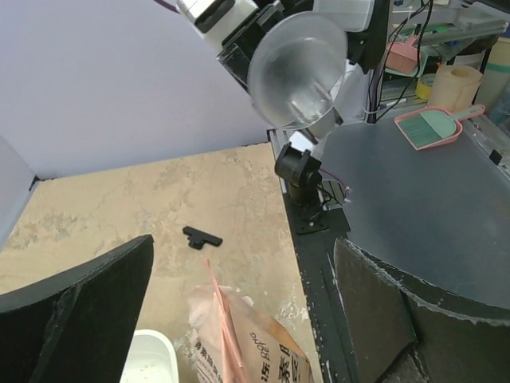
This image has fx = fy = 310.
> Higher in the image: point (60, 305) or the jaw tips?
the jaw tips
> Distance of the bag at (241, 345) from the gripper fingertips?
17.2 cm
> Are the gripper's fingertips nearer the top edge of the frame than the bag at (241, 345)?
yes
